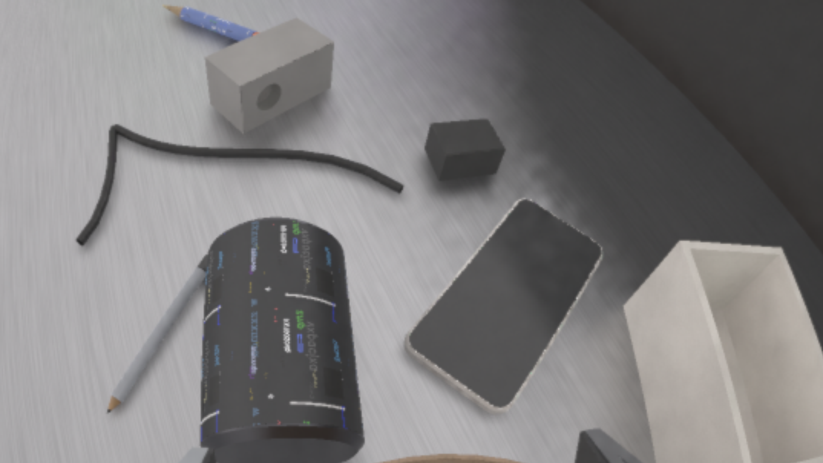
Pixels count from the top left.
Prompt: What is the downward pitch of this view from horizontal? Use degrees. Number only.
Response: 52

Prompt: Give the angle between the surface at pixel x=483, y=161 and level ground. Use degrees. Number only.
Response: 90

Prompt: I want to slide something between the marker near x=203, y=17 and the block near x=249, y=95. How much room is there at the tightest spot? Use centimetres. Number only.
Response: 3

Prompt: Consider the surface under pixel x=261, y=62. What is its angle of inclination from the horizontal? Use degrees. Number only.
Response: 0

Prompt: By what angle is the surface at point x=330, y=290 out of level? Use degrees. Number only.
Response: 45

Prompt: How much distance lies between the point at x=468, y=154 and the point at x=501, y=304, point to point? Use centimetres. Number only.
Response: 11

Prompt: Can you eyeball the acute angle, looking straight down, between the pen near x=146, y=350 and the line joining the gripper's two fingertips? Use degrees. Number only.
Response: 66

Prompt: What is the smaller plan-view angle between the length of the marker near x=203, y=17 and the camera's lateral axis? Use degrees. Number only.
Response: 26

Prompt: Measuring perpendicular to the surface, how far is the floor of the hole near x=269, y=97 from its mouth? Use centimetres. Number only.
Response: 1

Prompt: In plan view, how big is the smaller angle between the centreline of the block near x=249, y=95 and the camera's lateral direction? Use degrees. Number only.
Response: 47

